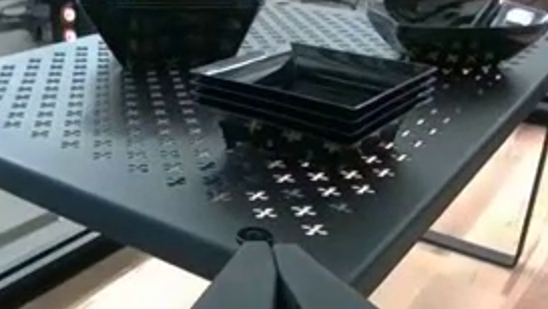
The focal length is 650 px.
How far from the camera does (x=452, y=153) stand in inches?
9.27

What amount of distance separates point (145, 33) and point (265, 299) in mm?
239

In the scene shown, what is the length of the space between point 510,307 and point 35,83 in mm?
310

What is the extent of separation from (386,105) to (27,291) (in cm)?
27.6

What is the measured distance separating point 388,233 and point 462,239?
32.9 cm

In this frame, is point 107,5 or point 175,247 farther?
point 107,5

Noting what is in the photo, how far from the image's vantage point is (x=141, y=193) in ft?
0.62

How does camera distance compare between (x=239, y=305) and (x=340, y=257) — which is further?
(x=340, y=257)

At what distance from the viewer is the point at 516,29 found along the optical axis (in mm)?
330

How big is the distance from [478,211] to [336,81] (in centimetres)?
32.2

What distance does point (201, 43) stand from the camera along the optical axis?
0.31 m

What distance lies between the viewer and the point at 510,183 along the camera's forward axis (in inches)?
23.05

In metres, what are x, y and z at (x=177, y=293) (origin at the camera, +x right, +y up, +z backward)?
(-0.061, -0.088, -0.404)

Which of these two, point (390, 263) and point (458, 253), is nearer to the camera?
point (390, 263)

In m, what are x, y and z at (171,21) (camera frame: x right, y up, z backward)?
(-0.048, 0.062, -0.300)

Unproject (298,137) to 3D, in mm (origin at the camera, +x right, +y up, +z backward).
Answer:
(7, 5, -215)

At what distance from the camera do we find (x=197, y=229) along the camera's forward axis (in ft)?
0.56

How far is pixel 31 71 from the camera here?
300mm

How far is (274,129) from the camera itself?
0.22 m

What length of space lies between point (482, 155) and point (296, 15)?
0.727 ft

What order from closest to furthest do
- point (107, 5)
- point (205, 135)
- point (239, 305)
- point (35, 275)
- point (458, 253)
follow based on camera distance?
point (239, 305) < point (205, 135) < point (107, 5) < point (35, 275) < point (458, 253)

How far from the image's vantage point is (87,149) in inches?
8.64

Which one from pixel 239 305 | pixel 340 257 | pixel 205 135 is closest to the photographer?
pixel 239 305
